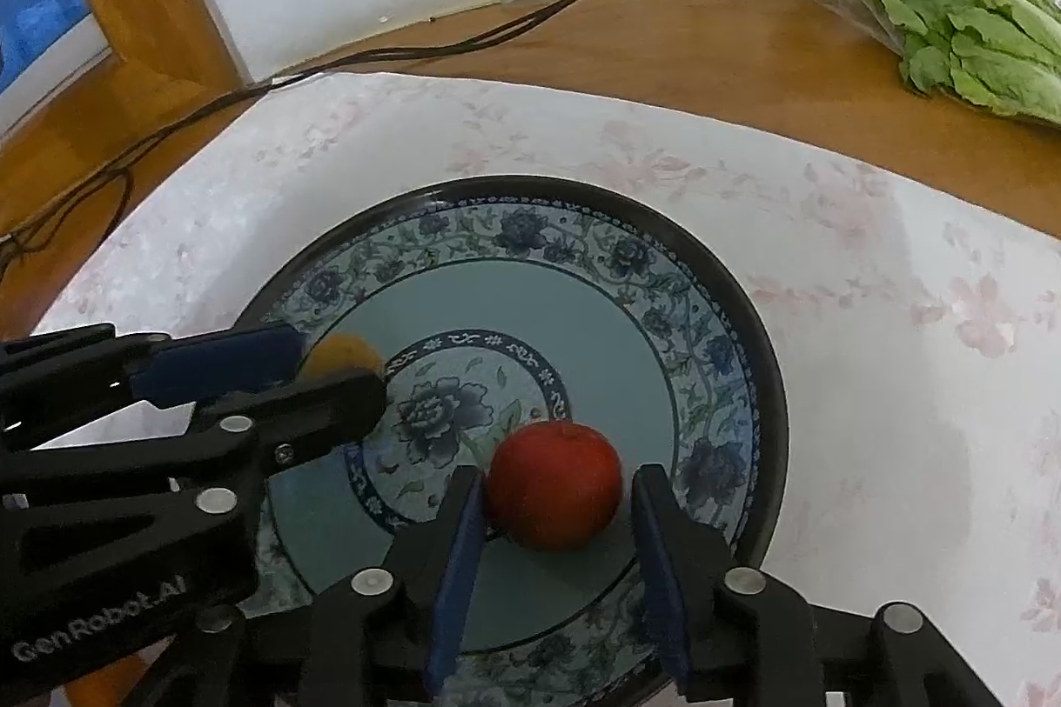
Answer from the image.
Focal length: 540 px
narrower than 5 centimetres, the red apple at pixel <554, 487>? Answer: yes
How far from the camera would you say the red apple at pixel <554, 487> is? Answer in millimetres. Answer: 107 millimetres or so.
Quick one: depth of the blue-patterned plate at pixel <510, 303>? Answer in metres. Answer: Roughly 0.170 metres from the viewpoint.
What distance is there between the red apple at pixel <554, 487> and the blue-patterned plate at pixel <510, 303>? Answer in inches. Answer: It comes to 3.0 inches.
